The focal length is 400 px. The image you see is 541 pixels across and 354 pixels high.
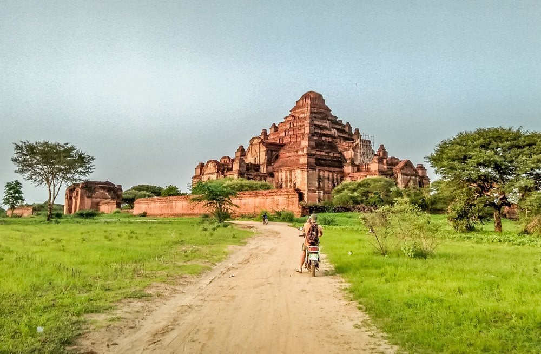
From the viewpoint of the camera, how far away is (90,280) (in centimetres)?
738

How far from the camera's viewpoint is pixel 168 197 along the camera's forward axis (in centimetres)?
4166

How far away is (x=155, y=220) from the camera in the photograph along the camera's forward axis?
116ft

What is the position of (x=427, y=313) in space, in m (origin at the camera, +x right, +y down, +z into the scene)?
(2.00, 1.74, 5.15)

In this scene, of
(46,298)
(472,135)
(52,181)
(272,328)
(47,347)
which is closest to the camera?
(47,347)

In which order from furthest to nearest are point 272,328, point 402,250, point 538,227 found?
1. point 538,227
2. point 402,250
3. point 272,328

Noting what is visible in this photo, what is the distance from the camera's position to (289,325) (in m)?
4.94

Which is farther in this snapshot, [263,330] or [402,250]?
[402,250]

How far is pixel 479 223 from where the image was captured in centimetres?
2167

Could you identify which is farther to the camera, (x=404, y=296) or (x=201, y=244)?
(x=201, y=244)

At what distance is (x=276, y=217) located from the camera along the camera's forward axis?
29062 millimetres

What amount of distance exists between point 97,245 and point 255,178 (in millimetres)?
35676

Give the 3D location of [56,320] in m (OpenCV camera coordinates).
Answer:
(-2.59, 1.74, 4.89)

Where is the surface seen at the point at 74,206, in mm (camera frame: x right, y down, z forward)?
(-26158, 3944, 54125)

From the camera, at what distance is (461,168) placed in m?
19.6

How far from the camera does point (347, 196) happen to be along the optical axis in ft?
123

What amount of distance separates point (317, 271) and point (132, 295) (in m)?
4.03

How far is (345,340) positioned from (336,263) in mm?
5407

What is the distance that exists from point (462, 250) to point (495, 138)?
405 inches

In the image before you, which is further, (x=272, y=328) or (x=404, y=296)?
(x=404, y=296)

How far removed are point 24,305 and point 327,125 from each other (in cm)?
4806

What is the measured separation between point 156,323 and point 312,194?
37873 millimetres

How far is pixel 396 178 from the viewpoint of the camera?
44.2 m
